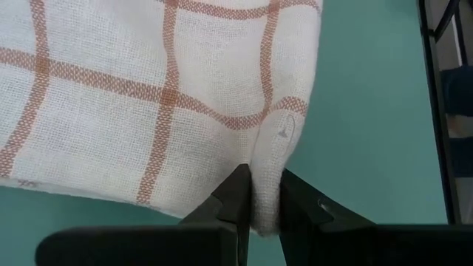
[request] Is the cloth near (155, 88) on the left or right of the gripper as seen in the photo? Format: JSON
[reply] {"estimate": "left"}
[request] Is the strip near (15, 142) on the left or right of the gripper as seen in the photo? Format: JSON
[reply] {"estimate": "left"}
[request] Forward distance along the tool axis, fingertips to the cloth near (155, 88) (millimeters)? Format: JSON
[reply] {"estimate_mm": 26}
